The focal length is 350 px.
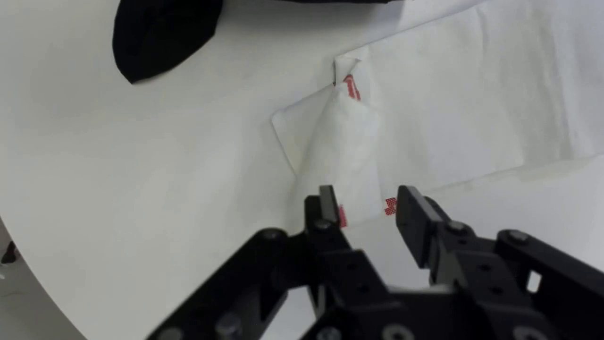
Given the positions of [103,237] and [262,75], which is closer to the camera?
[262,75]

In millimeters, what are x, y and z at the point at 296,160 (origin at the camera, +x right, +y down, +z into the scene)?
(-8, -11, 356)

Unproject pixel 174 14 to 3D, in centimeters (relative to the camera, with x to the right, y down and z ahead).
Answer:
(-12.2, -14.8, 32.8)

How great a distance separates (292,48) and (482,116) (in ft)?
0.614

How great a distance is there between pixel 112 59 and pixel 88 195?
0.537 feet

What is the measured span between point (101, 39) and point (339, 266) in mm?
392

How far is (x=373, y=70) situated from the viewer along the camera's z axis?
32.5 centimetres

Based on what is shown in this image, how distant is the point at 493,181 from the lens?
32.6 cm

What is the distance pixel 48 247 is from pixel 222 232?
0.242 metres

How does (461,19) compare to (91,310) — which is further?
(91,310)

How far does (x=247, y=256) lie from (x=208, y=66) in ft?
0.954

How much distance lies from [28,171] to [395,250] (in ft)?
1.453

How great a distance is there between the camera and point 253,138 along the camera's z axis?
0.361m

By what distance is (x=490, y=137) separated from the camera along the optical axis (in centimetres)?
31.5

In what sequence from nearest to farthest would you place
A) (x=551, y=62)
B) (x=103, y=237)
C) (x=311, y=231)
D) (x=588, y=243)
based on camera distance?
(x=311, y=231), (x=551, y=62), (x=588, y=243), (x=103, y=237)

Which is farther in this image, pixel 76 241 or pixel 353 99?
pixel 76 241

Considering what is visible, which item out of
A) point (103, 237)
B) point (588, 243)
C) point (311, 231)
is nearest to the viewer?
point (311, 231)

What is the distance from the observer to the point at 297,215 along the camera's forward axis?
36.9 centimetres

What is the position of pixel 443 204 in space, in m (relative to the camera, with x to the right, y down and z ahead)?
(0.137, 0.032, 0.337)

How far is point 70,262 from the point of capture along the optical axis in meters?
0.443

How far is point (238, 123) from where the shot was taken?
14.20 inches

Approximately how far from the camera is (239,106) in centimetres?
35.7

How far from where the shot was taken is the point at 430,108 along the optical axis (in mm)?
319
